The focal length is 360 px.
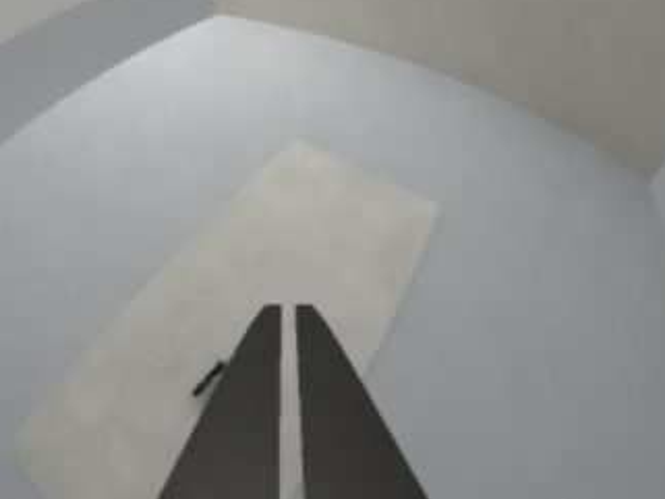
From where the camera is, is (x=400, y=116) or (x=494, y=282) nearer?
(x=494, y=282)

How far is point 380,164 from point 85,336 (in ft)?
1.32

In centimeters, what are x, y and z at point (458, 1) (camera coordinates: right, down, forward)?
(26.0, -47.0, 55.1)

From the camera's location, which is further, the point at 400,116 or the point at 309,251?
the point at 400,116

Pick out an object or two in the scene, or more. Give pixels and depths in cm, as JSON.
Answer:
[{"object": "bolt", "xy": [212, 373], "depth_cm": 27.0}]

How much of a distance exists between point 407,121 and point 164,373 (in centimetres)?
49.2

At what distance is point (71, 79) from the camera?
6.179 ft

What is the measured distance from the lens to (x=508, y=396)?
30.6 cm

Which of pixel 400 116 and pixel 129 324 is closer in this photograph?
pixel 129 324

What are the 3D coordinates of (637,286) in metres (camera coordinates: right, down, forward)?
(0.469, 0.069, 0.415)

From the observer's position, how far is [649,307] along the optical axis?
0.40 meters

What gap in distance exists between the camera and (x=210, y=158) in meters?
0.43

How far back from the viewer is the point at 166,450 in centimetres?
23.4

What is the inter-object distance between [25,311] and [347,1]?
78.3 centimetres

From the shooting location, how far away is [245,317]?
315 mm

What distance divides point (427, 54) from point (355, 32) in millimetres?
167

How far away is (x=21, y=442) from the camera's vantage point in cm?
19.8

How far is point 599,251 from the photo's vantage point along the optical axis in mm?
443
